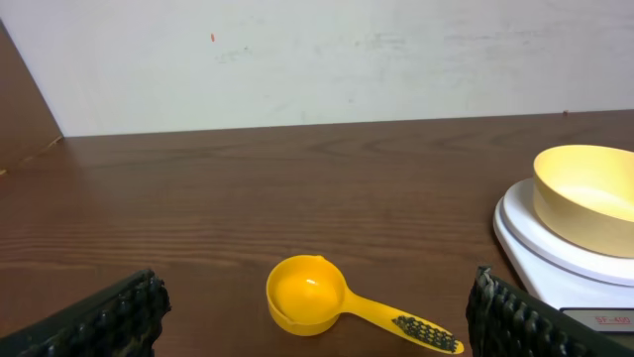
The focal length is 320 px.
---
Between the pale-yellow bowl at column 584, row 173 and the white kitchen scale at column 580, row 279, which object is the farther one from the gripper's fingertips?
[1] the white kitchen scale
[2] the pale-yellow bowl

[2] the pale-yellow bowl

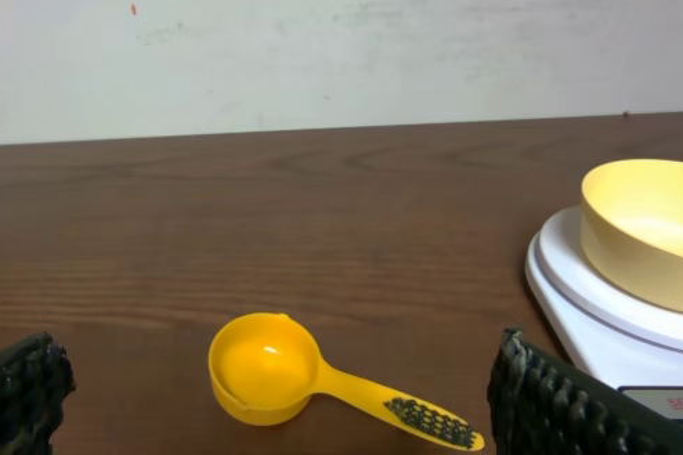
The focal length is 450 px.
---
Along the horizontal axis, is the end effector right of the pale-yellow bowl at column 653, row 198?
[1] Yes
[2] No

[2] No

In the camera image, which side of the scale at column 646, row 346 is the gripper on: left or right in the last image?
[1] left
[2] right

[1] left

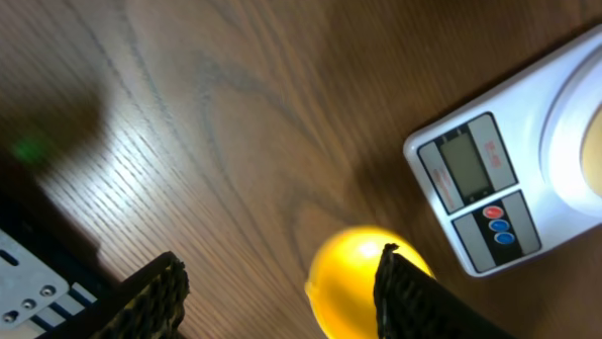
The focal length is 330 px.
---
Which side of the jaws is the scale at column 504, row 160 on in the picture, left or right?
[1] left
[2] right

[2] right

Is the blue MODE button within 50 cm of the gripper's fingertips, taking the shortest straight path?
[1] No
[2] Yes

[2] Yes

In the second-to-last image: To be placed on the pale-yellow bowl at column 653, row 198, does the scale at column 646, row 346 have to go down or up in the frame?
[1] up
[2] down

[1] up

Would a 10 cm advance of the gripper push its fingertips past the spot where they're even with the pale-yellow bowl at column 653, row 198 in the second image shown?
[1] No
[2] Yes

[1] No

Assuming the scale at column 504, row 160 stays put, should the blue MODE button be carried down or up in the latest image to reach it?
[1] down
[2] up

[2] up

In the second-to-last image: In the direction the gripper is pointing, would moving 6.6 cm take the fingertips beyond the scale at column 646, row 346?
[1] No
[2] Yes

[1] No

